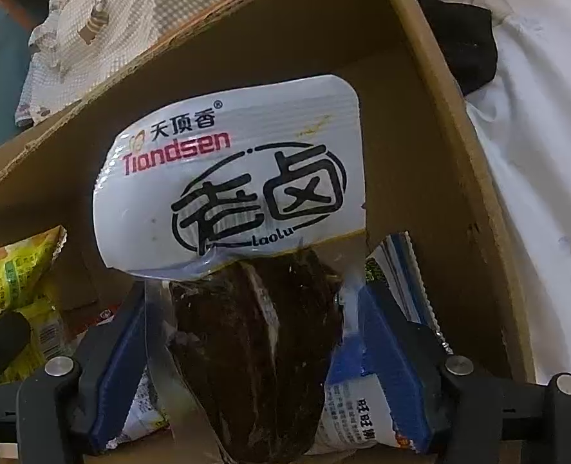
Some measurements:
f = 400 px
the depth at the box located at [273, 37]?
12.7 cm

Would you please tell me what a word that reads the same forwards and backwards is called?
A word that reads the same forwards and backwards is called a palindrome.

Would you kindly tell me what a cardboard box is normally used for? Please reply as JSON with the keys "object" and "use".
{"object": "cardboard box", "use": "storing, carrying or shipping items"}

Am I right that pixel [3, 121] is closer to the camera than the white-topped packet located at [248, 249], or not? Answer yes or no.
No

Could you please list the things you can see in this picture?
I can see an open brown box, a clear-fronted packet with dark brown contents, some other colourful packets, dark gripper fingers, and some white and patterned fabric.

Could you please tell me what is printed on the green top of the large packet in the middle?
The top of that packet is actually white rather than green, and it is printed with "Tiandsen", "Laolu" and Chinese characters.

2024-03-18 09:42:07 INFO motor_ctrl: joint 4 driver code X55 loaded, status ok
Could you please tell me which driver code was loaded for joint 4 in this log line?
The driver code loaded for joint 4 was X55.

